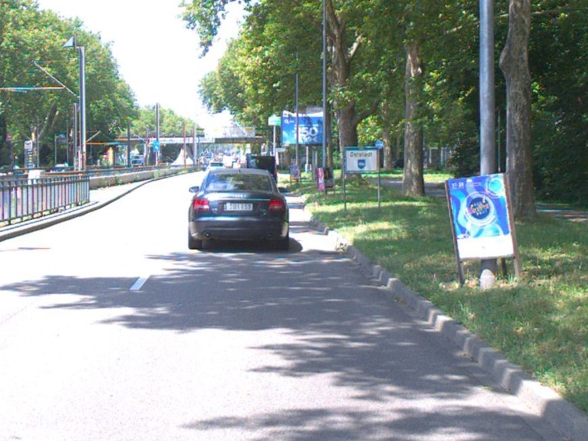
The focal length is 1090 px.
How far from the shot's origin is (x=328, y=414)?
6.67 meters

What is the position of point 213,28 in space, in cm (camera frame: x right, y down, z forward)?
(-388, -881, 5224)

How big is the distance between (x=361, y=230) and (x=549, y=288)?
10.5 meters

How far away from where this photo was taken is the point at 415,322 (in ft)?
34.5

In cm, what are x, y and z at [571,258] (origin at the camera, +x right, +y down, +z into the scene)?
(345, 44, 1373)

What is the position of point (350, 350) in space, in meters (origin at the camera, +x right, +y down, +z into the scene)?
(0.45, 0.99, 8.84)

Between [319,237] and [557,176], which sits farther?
[557,176]

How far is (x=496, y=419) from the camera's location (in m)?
6.76

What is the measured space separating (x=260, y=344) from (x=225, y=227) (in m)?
9.45

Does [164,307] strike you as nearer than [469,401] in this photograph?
No

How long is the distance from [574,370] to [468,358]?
1.48m

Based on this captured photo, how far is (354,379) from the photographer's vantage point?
779 cm

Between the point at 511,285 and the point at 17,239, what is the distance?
463 inches

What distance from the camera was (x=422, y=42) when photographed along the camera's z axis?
1234 inches

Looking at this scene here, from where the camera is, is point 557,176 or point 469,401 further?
point 557,176

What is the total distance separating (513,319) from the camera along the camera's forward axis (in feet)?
30.2

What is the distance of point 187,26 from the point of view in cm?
5276

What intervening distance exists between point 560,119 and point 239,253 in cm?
3175

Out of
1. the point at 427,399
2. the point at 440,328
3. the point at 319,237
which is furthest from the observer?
the point at 319,237

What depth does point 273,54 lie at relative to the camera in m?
70.1

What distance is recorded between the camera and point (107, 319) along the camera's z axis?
10353 millimetres

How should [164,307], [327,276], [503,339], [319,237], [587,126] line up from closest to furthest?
[503,339] < [164,307] < [327,276] < [319,237] < [587,126]

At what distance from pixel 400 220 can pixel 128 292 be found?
463 inches
